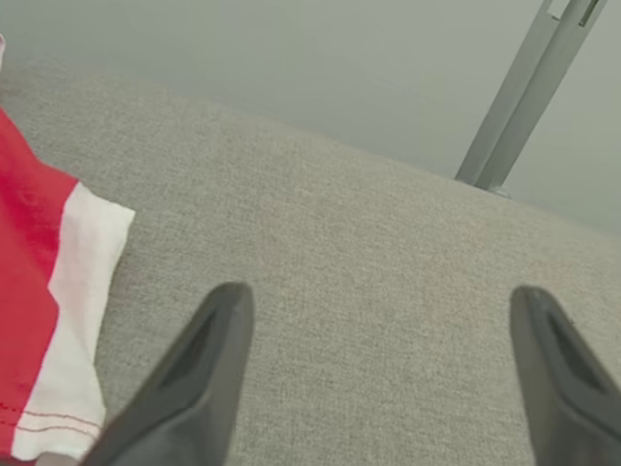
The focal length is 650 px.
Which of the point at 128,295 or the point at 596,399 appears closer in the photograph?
the point at 596,399

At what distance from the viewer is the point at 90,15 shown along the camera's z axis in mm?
751

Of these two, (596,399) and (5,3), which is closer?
(596,399)

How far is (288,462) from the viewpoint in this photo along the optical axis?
0.231m

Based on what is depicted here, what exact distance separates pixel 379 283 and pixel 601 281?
185 mm

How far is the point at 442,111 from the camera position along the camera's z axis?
797 millimetres

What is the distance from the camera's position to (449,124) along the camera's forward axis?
806 millimetres

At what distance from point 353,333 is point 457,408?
2.27 inches

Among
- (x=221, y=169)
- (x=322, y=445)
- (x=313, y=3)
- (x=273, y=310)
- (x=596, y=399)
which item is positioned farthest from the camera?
(x=313, y=3)

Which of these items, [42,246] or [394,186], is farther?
[394,186]

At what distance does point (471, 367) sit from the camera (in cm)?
30.0

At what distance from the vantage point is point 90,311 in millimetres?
246

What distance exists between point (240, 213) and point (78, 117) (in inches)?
4.58

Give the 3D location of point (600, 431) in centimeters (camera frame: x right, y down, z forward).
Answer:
(3.5, 2.4, 7.3)

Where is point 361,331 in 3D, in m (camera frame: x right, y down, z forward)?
(0.025, 0.046, 0.298)

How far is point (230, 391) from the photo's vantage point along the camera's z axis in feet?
0.297

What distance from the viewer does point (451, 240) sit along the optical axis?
1.302 feet

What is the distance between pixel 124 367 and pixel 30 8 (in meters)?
0.636

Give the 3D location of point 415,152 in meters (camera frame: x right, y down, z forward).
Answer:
(0.138, -0.105, 0.827)

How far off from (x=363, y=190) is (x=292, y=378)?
18.9cm

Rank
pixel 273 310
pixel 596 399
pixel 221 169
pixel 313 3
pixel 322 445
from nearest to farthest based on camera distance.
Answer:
pixel 596 399, pixel 322 445, pixel 273 310, pixel 221 169, pixel 313 3

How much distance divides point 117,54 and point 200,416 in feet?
2.481

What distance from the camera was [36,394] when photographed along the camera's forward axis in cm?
20.7
